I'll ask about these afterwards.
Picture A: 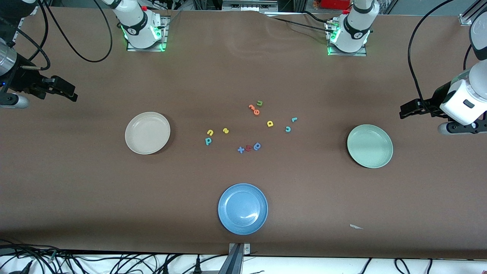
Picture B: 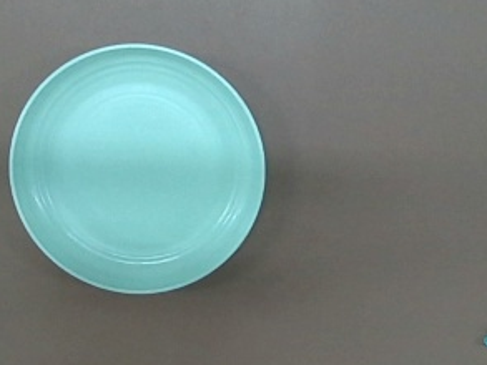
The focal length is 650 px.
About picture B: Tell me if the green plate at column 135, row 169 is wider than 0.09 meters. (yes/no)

yes

